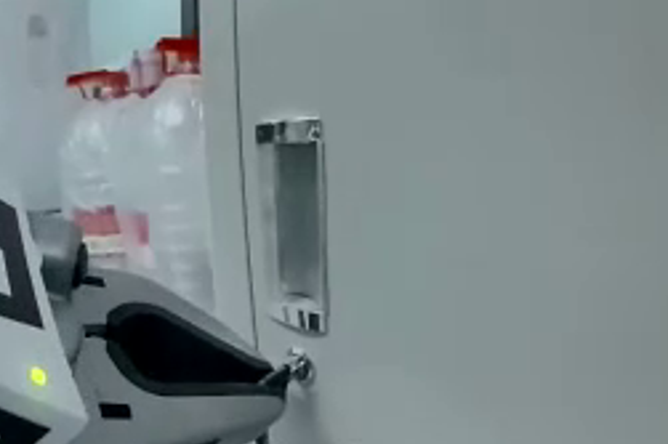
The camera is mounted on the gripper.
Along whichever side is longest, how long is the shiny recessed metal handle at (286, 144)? 0.121 m.
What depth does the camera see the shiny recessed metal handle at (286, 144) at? 0.215 m.
